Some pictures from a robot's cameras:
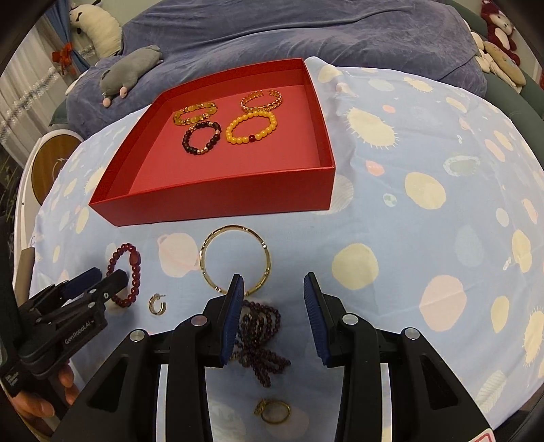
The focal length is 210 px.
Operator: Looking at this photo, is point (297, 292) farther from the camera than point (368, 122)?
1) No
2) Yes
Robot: 1)
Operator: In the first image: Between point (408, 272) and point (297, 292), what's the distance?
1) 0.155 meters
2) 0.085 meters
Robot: 2)
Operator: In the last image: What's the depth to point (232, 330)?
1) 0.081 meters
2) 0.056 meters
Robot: 1)
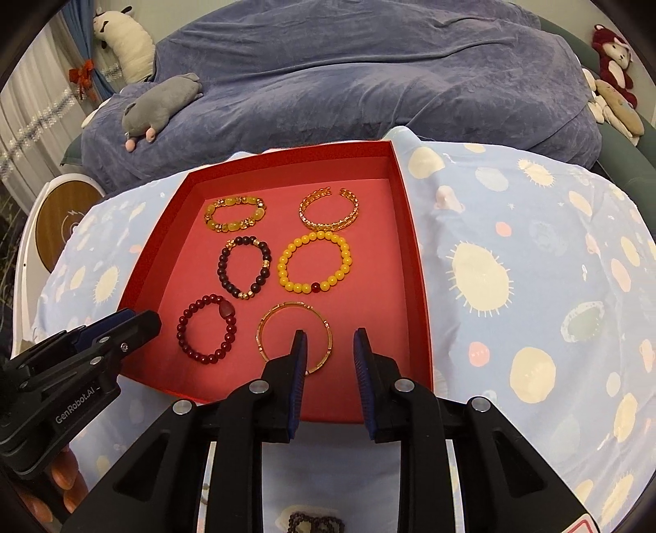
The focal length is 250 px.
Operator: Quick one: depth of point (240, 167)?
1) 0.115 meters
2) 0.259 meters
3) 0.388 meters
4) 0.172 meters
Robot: 2)
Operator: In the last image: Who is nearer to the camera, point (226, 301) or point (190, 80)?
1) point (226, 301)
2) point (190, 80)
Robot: 1)
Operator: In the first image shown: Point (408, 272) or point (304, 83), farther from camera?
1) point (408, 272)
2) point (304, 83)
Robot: 2)
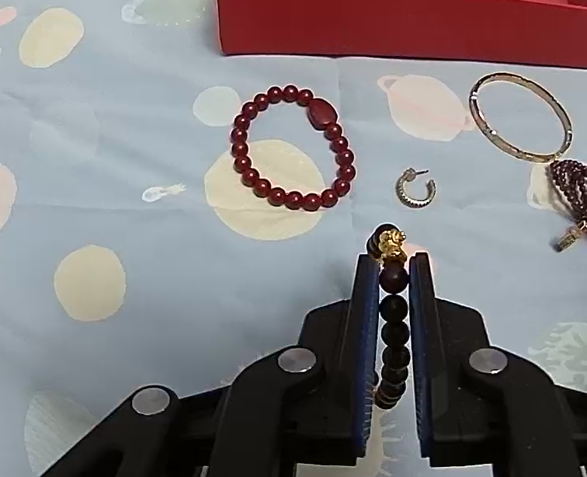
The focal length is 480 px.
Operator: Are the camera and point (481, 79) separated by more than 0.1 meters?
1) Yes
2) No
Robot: 1)
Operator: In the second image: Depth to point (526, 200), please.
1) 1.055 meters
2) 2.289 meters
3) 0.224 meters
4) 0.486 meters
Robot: 3)
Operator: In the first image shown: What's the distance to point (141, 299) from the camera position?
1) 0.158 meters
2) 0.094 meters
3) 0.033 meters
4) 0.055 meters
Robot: 1)
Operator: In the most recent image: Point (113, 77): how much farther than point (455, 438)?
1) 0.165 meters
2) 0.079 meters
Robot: 1)
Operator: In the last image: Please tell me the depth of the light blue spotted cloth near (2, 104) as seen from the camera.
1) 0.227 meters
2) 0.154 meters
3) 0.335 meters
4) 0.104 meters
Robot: 1)
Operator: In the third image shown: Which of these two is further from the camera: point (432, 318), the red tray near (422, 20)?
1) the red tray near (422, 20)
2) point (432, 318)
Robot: 1)
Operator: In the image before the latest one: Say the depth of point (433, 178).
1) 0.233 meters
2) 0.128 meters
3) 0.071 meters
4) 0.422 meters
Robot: 1)
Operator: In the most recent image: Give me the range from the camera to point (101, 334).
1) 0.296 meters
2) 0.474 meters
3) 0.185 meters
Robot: 3)
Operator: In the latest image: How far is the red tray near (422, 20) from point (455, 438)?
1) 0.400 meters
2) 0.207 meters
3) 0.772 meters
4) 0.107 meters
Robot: 2)
